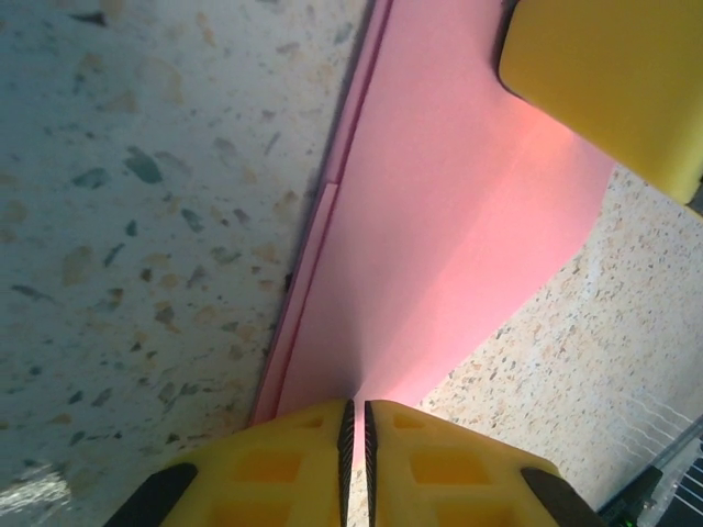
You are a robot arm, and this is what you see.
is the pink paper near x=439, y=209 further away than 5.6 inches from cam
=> No
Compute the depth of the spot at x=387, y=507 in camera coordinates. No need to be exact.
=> About 2 inches
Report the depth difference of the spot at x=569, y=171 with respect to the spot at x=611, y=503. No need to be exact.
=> About -9 inches
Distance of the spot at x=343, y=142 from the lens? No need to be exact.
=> About 3 inches
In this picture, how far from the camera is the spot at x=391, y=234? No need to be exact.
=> About 3 inches
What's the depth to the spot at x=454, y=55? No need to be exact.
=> About 3 inches
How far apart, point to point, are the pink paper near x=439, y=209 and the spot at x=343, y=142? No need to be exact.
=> About 1 inch
